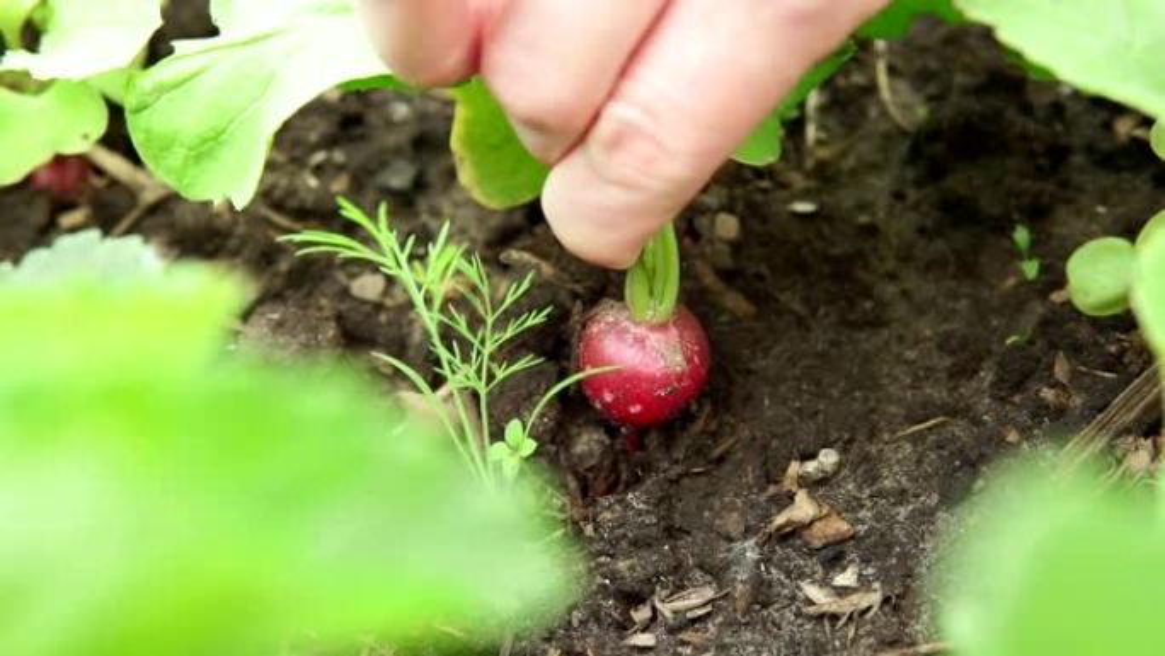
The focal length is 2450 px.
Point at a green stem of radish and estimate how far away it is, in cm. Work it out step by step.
Position in the image: (654, 278)
Edge pixels: (644, 322), (668, 224)
Span in pixels = sqrt((668 - 644)**2 + (322 - 224)**2) = 101 px
True span ~ 2.0 cm
Depth = focal length * true span / span in pixels = 2450 * 2.0 / 101 = 48.5 cm
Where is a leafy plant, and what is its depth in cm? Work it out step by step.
Position in the image: (453, 333)
Edge pixels: (341, 200), (532, 452)
Span in pixels = sqrt((532 - 341)**2 + (452 - 200)**2) = 316 px
True span ~ 6.2 cm
Depth = focal length * true span / span in pixels = 2450 * 6.2 / 316 = 48.1 cm
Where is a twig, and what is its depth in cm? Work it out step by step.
Position in the image: (1116, 420)
Edge pixels: (1061, 467), (1159, 380)
Span in pixels = sqrt((1159 - 1061)**2 + (467 - 380)**2) = 131 px
True span ~ 2.4 cm
Depth = focal length * true span / span in pixels = 2450 * 2.4 / 131 = 44.9 cm
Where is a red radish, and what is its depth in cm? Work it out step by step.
Position in the image: (646, 345)
Edge pixels: (632, 426), (665, 227)
Span in pixels = sqrt((665 - 632)**2 + (426 - 227)**2) = 202 px
True span ~ 4.0 cm
Depth = focal length * true span / span in pixels = 2450 * 4.0 / 202 = 48.5 cm
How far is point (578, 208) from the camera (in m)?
0.409
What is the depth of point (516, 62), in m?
0.390
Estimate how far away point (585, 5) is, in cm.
38.1
